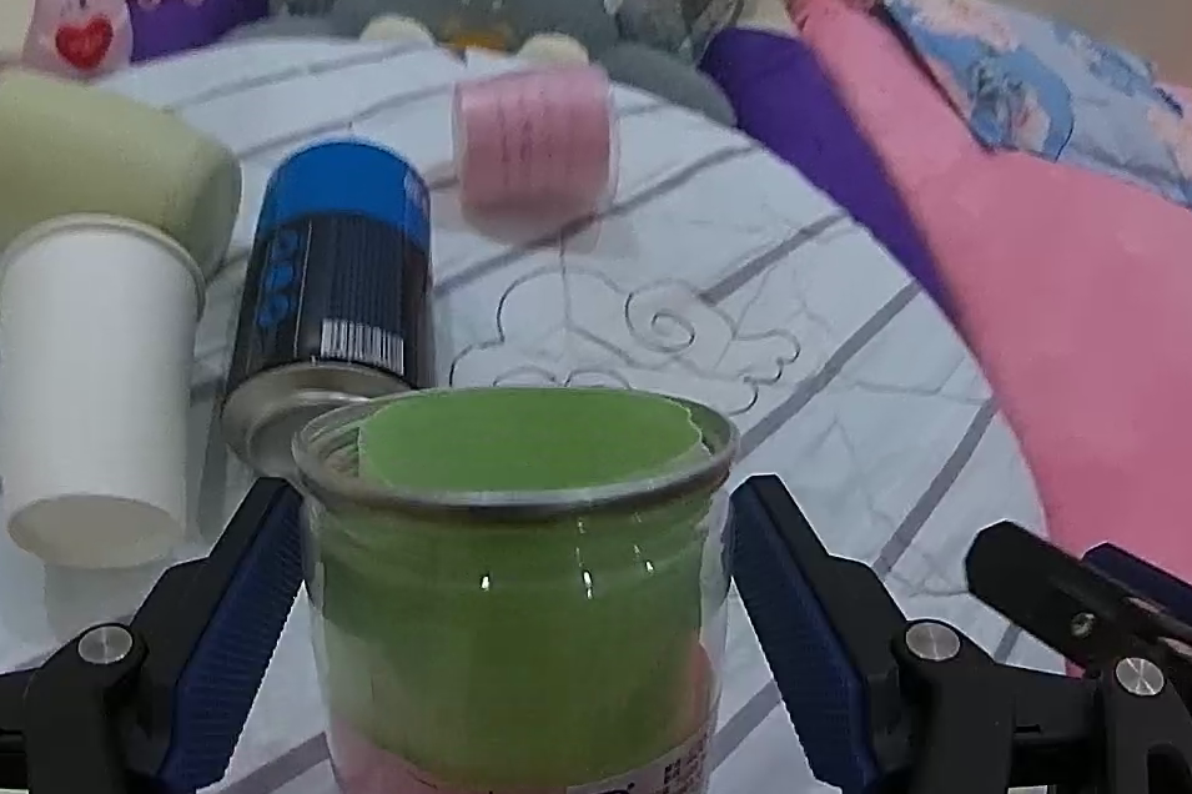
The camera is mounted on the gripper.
Query: A tool is carried from the pink cup at x=537, y=135 straight over to the white paper cup at x=94, y=393. Does it head right or left in the picture? Format: JSON
Result: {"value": "left"}
Query: Discarding the one that sits lower in the picture, which of the white paper cup at x=94, y=393 or the pale green cup at x=94, y=179 is kept? Format: JSON
Result: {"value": "the pale green cup"}
Query: Suppose a sheet of paper hides the photo's left half. Would most of the pale green cup at x=94, y=179 be hidden? Format: JSON
Result: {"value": "yes"}
Query: If the photo were flipped vertically, which side would the white paper cup at x=94, y=393 be on, right or left? Format: JSON
Result: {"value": "left"}
Query: Which side of the pale green cup at x=94, y=179, left or right, should a spoon go if it must sit between the pale green cup at x=94, y=179 and the pink cup at x=537, y=135 in the picture? Format: JSON
Result: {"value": "right"}
Query: Is it correct to say that the pink cup at x=537, y=135 sits farther from the camera than the white paper cup at x=94, y=393? Format: JSON
Result: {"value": "yes"}
